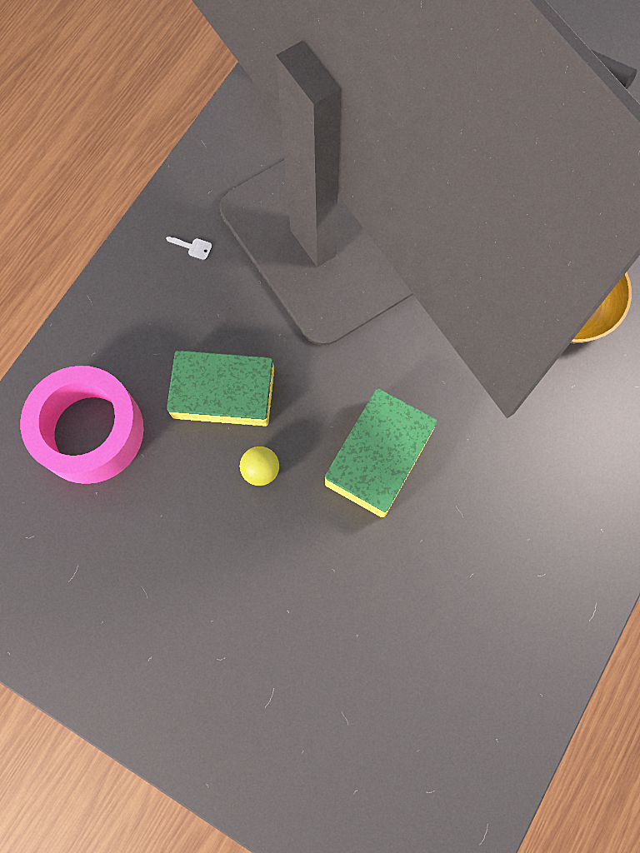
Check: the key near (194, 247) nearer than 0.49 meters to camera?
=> no
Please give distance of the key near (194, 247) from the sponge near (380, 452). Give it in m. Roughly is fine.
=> 0.32
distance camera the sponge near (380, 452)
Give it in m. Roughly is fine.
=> 0.78
